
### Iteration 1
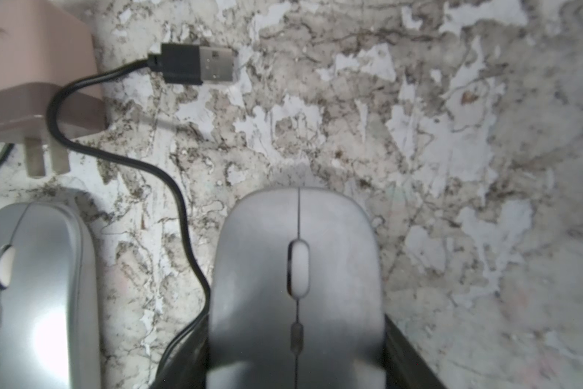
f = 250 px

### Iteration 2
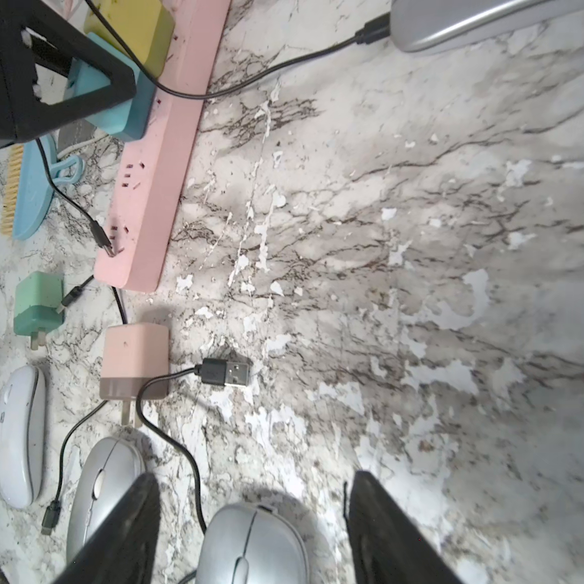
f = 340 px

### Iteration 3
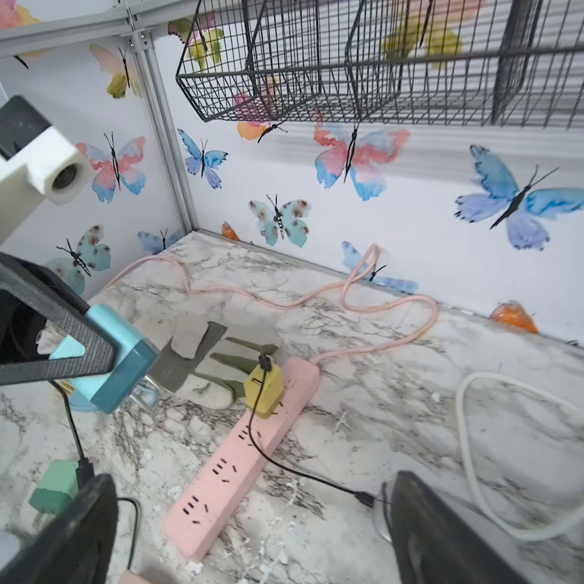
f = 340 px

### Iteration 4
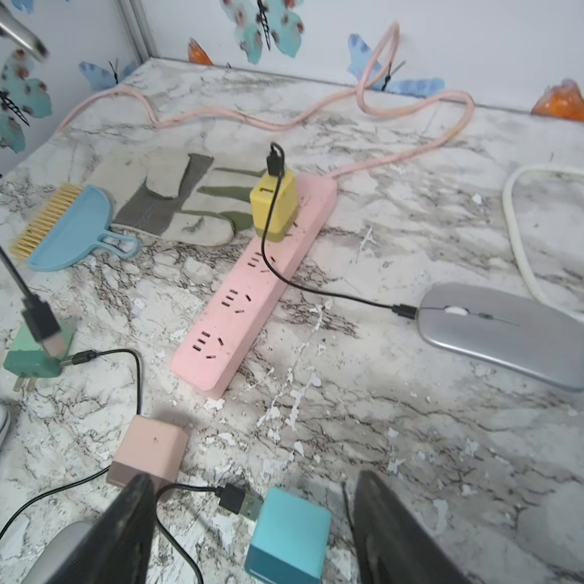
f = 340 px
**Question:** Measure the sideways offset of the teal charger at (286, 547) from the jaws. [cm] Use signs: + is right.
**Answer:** +2.3

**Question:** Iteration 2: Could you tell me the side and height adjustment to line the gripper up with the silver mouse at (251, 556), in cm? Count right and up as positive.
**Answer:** (+0.2, -7.5)

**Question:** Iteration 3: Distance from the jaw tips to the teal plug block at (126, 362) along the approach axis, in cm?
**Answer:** 7.7

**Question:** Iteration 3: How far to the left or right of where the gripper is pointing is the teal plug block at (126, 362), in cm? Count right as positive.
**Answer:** -6.1

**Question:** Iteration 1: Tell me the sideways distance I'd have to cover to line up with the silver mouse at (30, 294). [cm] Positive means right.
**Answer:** -10.5

